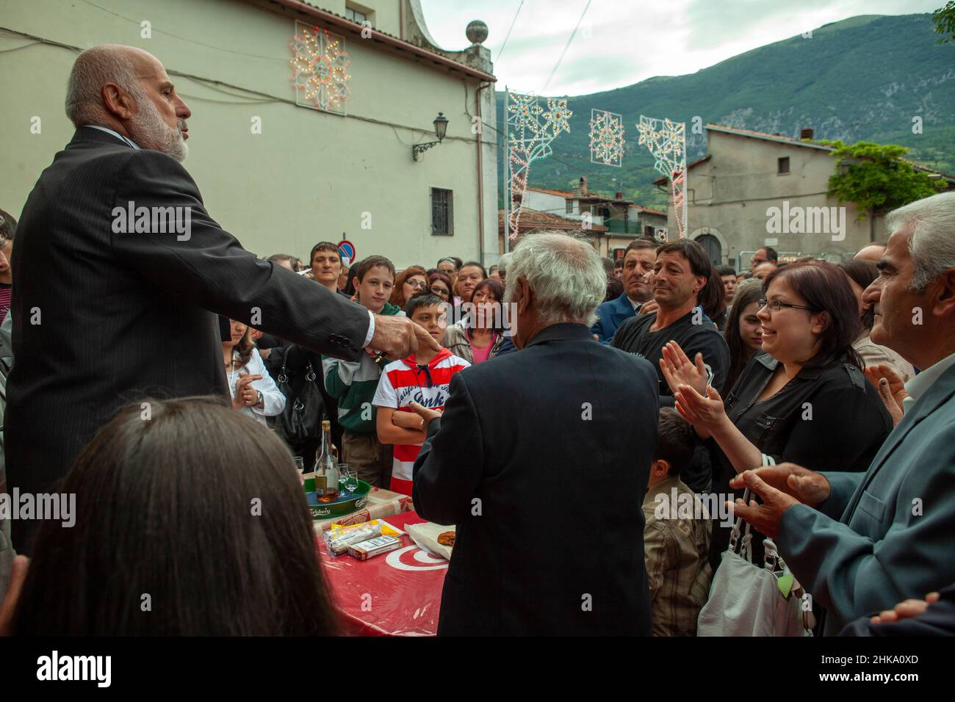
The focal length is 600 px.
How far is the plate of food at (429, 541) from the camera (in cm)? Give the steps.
Edge pixels: (403, 528), (454, 528)
Real size ≈ 22.1 cm
Size in pixels = 454 - 403 = 51 px
Distance from the camera = focal length * real size / size in pixels = 600 * 22.1 / 51 = 260.0 cm
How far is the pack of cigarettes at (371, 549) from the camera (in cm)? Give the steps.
Edge pixels: (349, 555), (400, 539)
Real size ≈ 22.7 cm
Size in pixels = sqrt((400 - 349)^2 + (555 - 539)^2) = 53 px
Distance from the camera = focal length * real size / size in pixels = 600 * 22.7 / 53 = 257.0 cm
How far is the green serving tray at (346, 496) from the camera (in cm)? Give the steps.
Edge pixels: (305, 495), (371, 488)
Real size ≈ 33.0 cm
Size in pixels = sqrt((371 - 305)^2 + (495 - 488)^2) = 66 px
Distance from the camera = focal length * real size / size in pixels = 600 * 33.0 / 66 = 300.0 cm
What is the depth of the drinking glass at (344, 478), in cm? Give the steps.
Edge pixels: (343, 463), (344, 491)
Real size ≈ 14.8 cm
Size in pixels = sqrt((344 - 343)^2 + (491 - 463)^2) = 28 px
Distance from the camera = focal length * real size / size in pixels = 600 * 14.8 / 28 = 317.1 cm
